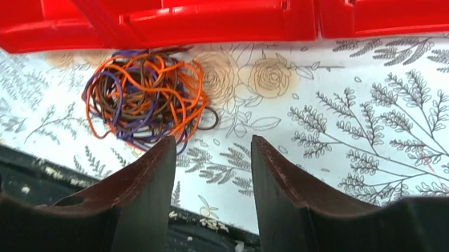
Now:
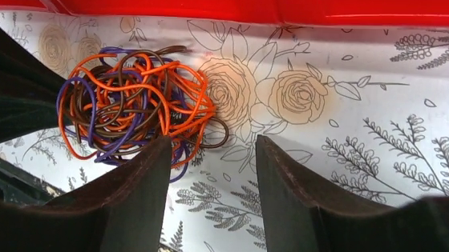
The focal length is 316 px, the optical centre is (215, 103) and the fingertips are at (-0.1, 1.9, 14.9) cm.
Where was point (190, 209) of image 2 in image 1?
[186, 170]
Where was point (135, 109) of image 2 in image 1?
[150, 97]
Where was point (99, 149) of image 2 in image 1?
[121, 129]
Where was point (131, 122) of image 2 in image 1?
[148, 108]
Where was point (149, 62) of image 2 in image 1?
[163, 62]
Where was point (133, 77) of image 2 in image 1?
[147, 72]
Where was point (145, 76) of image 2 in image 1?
[160, 73]
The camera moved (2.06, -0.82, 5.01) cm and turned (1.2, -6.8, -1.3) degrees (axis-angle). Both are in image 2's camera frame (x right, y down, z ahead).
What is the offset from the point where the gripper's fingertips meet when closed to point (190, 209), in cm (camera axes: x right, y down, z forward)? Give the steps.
Same point in image 1: (186, 170)
Lens distortion: small
Corrected for the turn = (186, 170) rotated by (-1.2, 6.8, 1.3) degrees = (222, 176)
Disparity in y = 176 - 209 = -33 px
Pixels from centre = 176 - 103 = 73 px
Depth = (focal length · move down - pixels from centre · move ahead) / disparity = (316 · (-0.82) - 73 · 5.01) / (-33) = (-259.12 - 365.73) / (-33) = -624.85 / (-33) = 18.9 cm
Right of the camera = (x - centre x) · depth / focal length = (190 - 215) · 18.9 / 316 = -1.5 cm
Down from the camera = (y - centre y) · depth / focal length = (209 - 103) · 18.9 / 316 = 6.3 cm
Offset = (right, down, depth) - fingertips = (-1.5, 6.3, 18.9) - (-0.1, 1.9, 14.9) = (-1.4, 4.4, 4.0) cm
Would closing now pinch that exact spot? no
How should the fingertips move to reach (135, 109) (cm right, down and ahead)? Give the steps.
Same point in image 1: (150, 97)
Lens distortion: small
Corrected for the turn = (150, 97) rotated by (-1.2, 6.8, 1.3) degrees = (188, 103)
Disparity in x = 188 - 135 = 53 px
Pixels from centre = 188 - 215 = -27 px
Depth = (focal length · move right - pixels from centre · move ahead) / disparity = (316 · 2.06 - (-27) · 5.01) / 53 = (650.96 - (-135.27)) / 53 = 786.23 / 53 = 14.8 cm
Right of the camera = (x - centre x) · depth / focal length = (135 - 215) · 14.8 / 316 = -3.7 cm
Down from the camera = (y - centre y) · depth / focal length = (109 - 103) · 14.8 / 316 = 0.3 cm
Offset = (right, down, depth) - fingertips = (-3.7, 0.3, 14.8) - (-0.1, 1.9, 14.9) = (-3.6, -1.6, -0.1) cm
Would closing now pinch that exact spot? maybe
